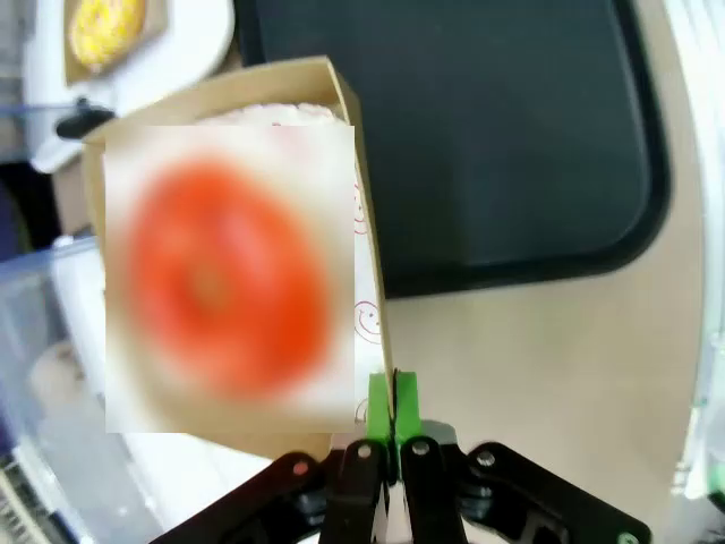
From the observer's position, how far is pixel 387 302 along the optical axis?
0.284 m

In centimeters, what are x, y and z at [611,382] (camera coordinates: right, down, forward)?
(17.6, 7.4, 24.9)

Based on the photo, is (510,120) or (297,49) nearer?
(510,120)

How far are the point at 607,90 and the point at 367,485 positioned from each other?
25.2cm

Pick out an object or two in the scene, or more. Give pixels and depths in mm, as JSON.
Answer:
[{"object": "black tray", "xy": [487, 136], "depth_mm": 236}, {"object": "blurred red donut", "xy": [221, 285], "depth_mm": 143}]

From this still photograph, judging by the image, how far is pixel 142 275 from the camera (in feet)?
0.483

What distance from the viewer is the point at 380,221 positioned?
27.1cm

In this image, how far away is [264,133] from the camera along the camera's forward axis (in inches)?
5.22

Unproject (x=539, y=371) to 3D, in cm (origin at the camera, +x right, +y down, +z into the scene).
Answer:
(12.3, 6.5, 26.3)

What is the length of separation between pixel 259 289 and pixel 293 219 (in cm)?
2.8

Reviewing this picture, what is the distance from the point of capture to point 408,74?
240 millimetres

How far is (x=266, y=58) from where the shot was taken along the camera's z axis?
0.862 feet

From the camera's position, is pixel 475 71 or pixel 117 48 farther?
pixel 117 48

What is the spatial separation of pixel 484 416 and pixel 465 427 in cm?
1.8

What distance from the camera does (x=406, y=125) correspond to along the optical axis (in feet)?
0.817

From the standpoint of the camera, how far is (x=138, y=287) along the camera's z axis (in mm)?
148

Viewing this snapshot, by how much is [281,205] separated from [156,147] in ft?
0.192
